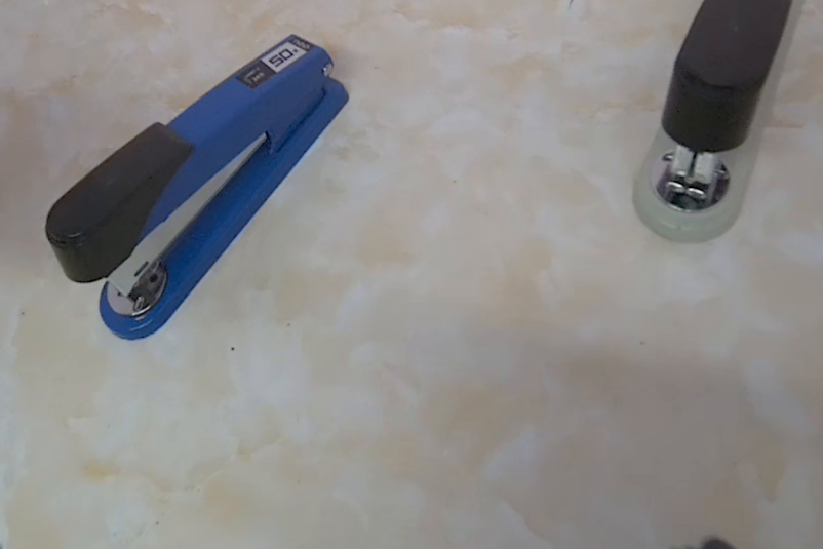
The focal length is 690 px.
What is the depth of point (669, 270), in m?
0.26
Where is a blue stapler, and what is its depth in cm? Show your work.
Position in the image: (149, 220)
Endpoints: (91, 281), (322, 50)
Size in pixels = √((322 - 91)² + (281 - 50)²) = 327 px
True size ≈ 13.9 cm
Distance from the camera = focal length × true size / size in pixels = 690 × 13.9 / 327 = 29.3 cm
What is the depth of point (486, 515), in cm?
23.3
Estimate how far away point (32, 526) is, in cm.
27.2
